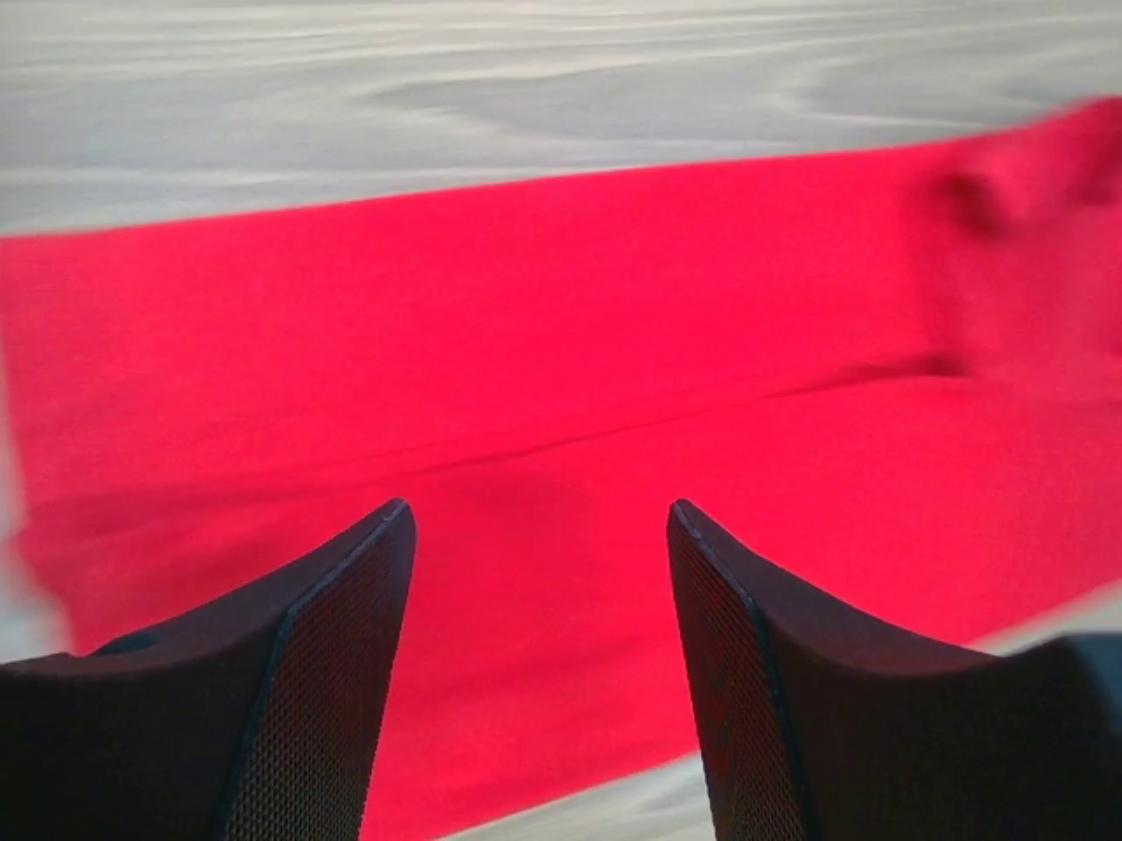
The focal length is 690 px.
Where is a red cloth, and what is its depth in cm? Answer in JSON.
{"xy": [851, 351], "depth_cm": 30.3}
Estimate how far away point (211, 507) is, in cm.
23.2
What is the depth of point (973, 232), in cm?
32.2
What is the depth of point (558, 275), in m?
0.271
